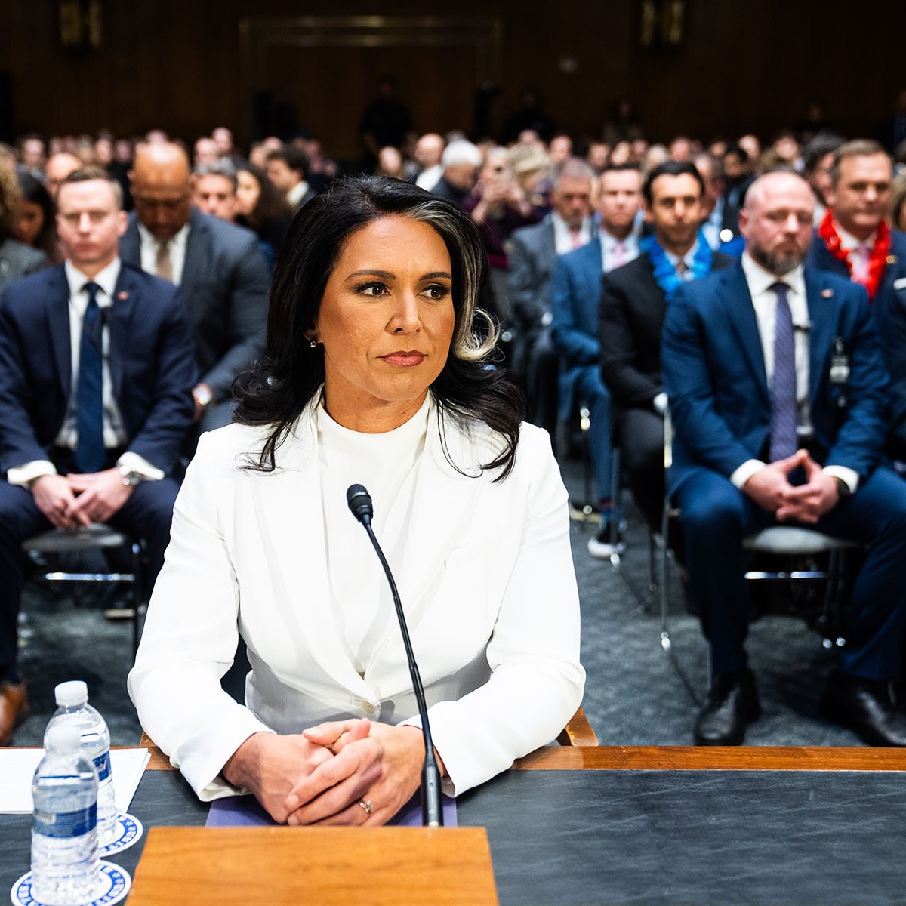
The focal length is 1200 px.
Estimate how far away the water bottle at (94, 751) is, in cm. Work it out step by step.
Edges: (56, 687), (115, 824)
Actual size across the view ≈ 16.8 cm
Size in the image = √((115 − 56)² + (824 − 687)²) = 149 px
Distance = focal length × actual size / size in the image = 1200 × 16.8 / 149 = 135.3 cm
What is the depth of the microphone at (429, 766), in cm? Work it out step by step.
Edges: (359, 484), (440, 827)
Actual size across the view ≈ 38.2 cm
Size in the image = √((440 − 359)² + (827 − 484)²) = 352 px
Distance = focal length × actual size / size in the image = 1200 × 38.2 / 352 = 130.2 cm
